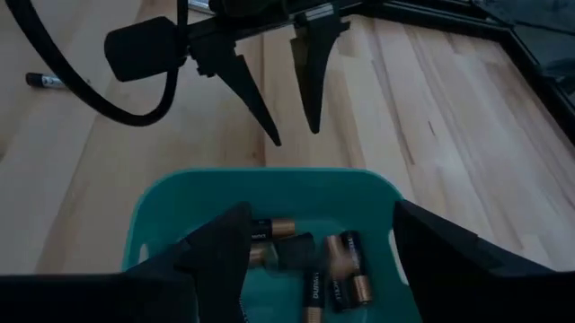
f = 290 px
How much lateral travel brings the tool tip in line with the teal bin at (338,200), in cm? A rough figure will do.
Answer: 2cm right
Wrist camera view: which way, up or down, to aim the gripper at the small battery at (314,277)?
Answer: Down
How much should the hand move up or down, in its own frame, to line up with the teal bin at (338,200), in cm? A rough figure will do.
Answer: 4cm down
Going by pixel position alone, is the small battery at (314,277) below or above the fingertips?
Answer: Below
